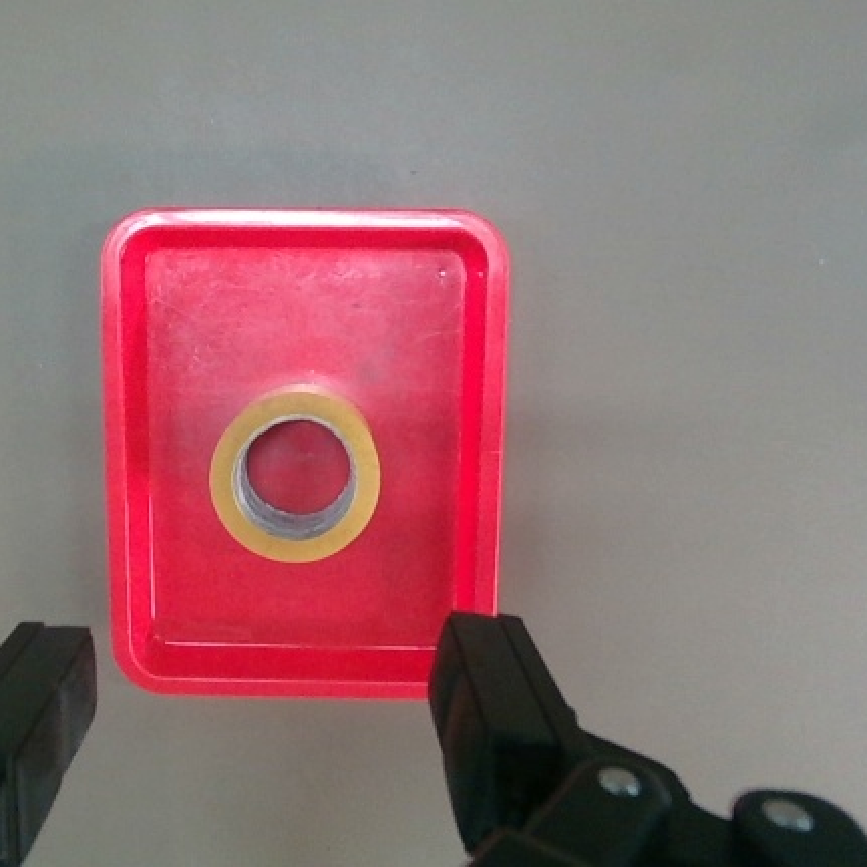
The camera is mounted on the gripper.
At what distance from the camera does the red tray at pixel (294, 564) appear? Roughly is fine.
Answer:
56 centimeters from the camera.
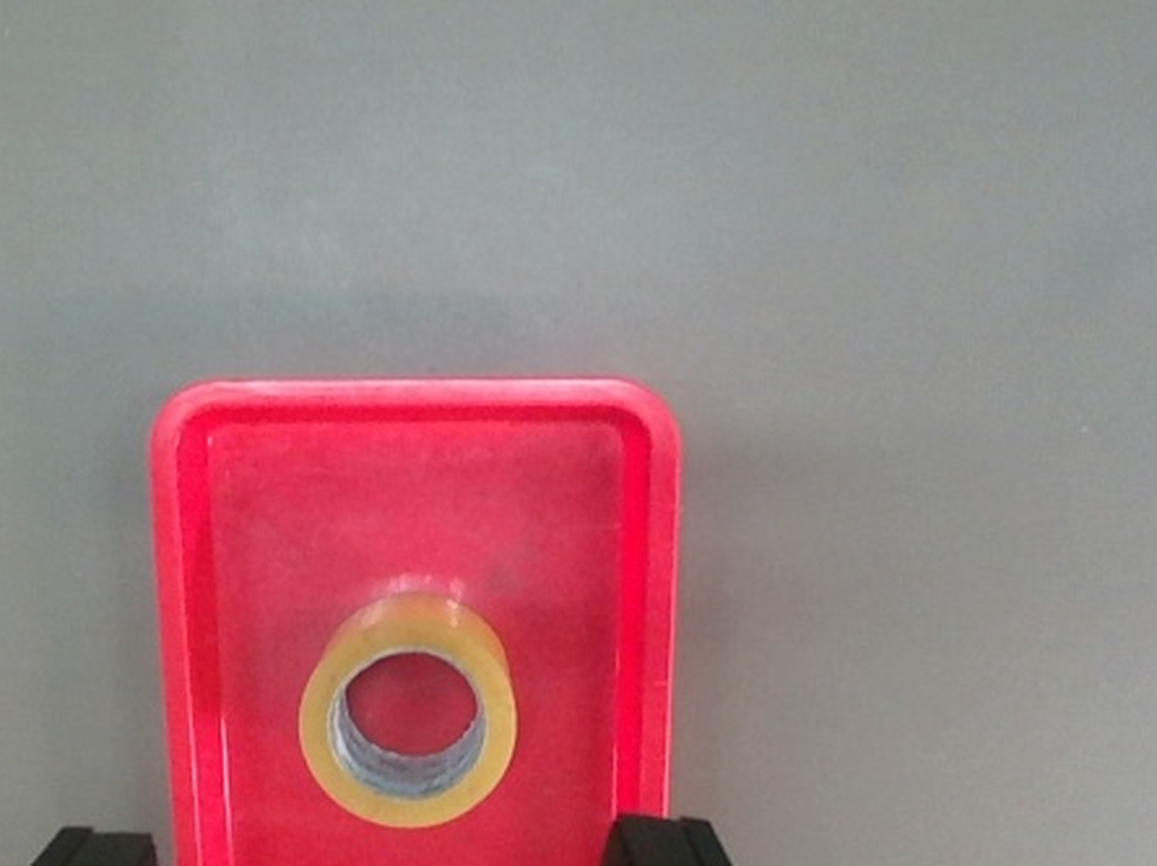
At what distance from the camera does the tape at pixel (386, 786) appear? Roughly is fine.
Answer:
52 centimeters from the camera.
